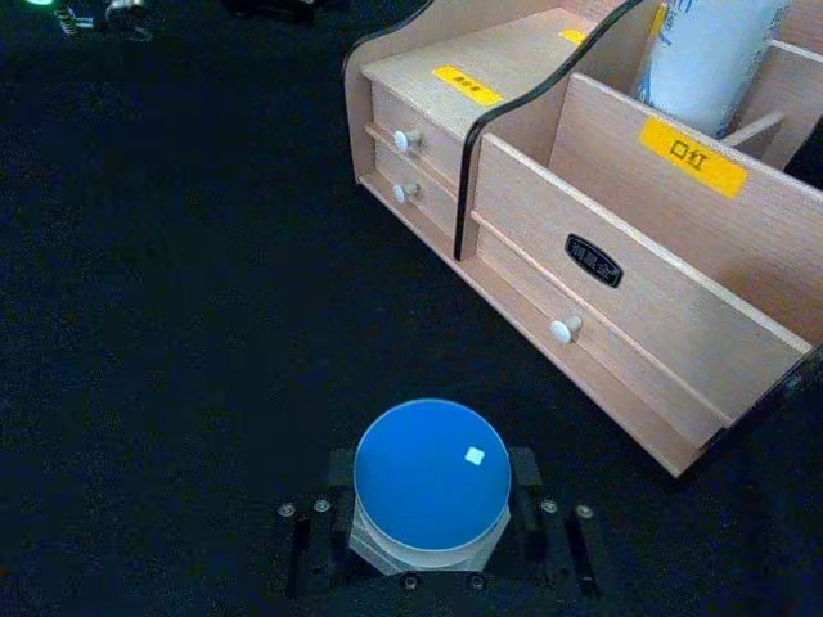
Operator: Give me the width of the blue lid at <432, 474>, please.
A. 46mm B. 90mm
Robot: A. 46mm
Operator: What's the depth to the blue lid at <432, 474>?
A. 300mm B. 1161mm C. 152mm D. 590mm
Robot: C. 152mm
